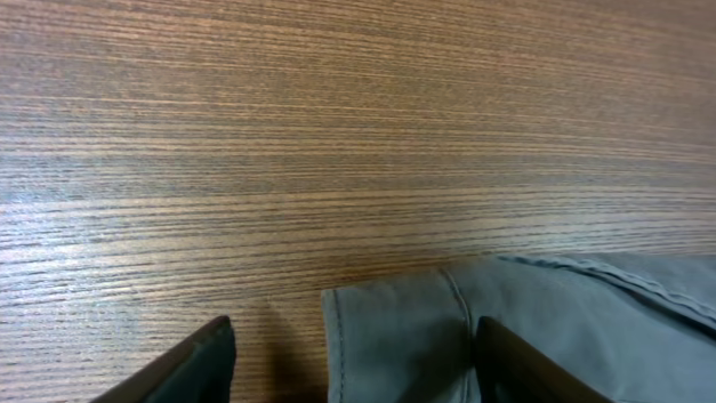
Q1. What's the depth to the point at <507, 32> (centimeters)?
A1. 18

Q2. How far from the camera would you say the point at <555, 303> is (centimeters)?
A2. 14

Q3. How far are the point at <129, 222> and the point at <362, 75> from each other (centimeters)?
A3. 10

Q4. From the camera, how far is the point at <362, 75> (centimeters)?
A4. 15

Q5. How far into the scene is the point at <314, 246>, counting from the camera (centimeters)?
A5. 13

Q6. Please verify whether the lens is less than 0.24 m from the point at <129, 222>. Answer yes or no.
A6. Yes.

